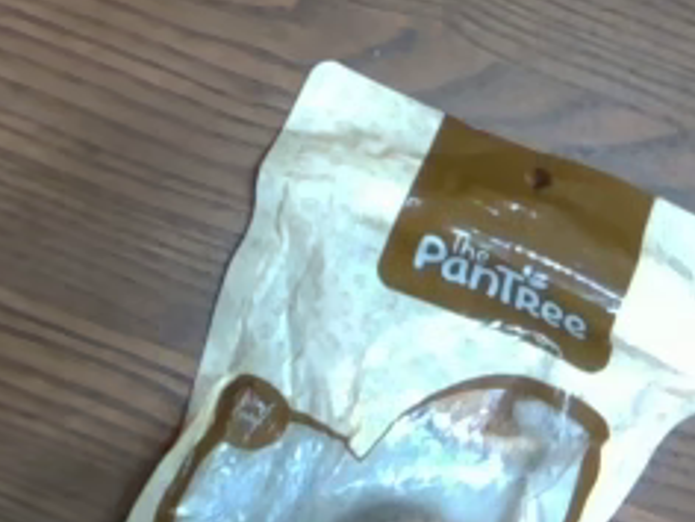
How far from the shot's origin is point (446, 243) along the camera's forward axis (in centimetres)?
27.9

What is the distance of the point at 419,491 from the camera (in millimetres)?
278

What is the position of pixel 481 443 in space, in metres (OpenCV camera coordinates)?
(0.038, 0.052, 0.279)

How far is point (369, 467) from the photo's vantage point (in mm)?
277

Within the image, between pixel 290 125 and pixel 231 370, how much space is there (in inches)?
3.07

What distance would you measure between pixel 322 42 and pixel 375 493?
0.14 m

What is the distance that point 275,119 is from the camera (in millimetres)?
300

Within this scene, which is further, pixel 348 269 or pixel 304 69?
pixel 304 69

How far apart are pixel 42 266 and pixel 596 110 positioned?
182 millimetres

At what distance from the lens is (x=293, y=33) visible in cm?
30.4

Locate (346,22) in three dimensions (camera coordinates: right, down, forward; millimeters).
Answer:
(-1, -76, 307)

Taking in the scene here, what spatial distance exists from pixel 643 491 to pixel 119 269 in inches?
6.92

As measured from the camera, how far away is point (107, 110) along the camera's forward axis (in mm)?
293

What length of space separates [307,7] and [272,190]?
6.3 cm

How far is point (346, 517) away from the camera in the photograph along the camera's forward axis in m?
0.28

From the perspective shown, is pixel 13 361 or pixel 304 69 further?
pixel 304 69

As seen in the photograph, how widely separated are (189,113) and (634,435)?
0.17 m

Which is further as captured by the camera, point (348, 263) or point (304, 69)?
point (304, 69)

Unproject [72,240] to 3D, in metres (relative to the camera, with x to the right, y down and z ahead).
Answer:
(-0.085, -0.006, 0.288)

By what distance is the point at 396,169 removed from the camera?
0.948 feet

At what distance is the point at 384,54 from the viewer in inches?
12.10
